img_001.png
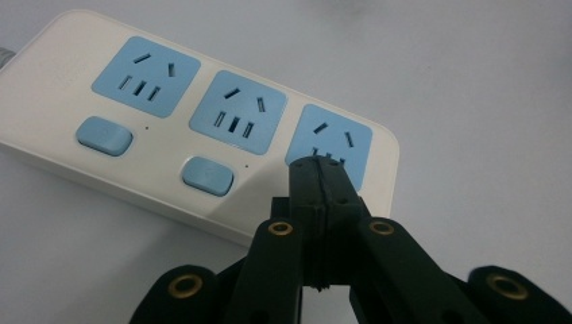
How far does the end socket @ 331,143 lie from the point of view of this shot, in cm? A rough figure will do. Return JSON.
{"value_cm": 13}
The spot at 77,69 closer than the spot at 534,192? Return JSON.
{"value": true}
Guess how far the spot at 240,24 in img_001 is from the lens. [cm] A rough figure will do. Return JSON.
{"value_cm": 19}
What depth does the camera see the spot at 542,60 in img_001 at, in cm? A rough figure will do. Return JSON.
{"value_cm": 23}
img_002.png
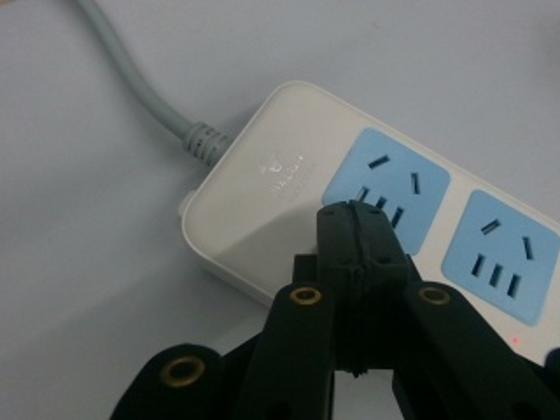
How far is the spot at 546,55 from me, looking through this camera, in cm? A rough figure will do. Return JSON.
{"value_cm": 18}
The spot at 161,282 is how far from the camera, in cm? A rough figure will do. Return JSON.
{"value_cm": 13}
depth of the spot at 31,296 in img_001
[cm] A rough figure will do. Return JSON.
{"value_cm": 11}
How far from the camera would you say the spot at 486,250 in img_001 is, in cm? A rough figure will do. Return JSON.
{"value_cm": 16}
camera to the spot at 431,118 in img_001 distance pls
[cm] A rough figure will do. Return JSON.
{"value_cm": 18}
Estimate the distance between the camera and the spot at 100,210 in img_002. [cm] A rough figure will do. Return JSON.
{"value_cm": 14}
